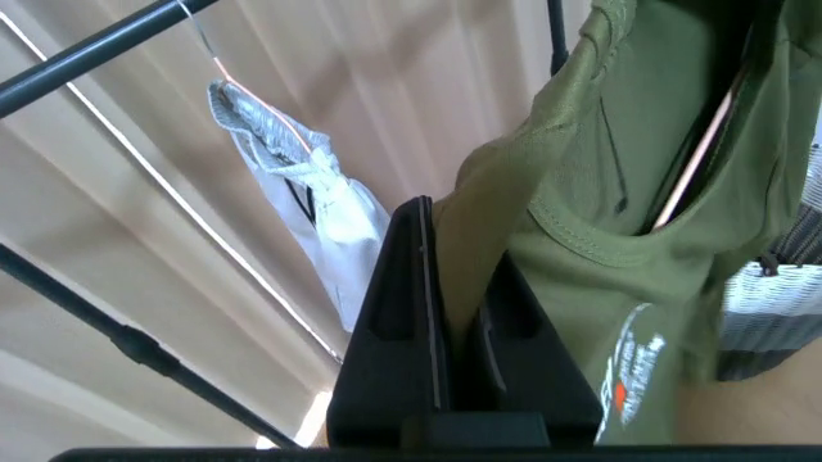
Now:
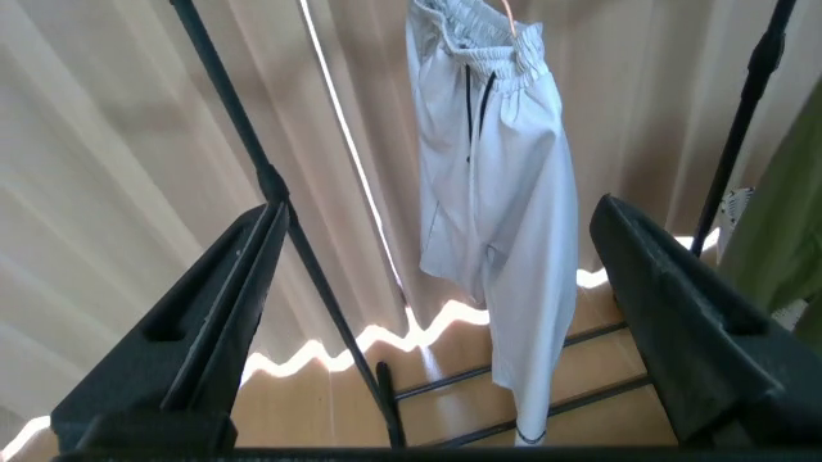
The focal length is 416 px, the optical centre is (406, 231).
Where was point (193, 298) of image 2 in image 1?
on the gripper
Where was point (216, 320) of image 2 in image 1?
on the gripper
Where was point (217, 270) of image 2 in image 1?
on the gripper
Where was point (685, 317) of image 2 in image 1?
on the gripper
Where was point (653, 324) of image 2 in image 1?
on the gripper
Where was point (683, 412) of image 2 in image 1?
on the gripper
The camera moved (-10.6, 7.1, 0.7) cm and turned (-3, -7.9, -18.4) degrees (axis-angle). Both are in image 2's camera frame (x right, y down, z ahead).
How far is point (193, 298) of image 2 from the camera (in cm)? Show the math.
Same point in image 1: it moves with the camera, so can't triangulate
Estimated depth ≈ 11.1 cm
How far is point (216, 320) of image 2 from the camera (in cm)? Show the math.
Same point in image 1: it moves with the camera, so can't triangulate
Estimated depth ≈ 10.6 cm
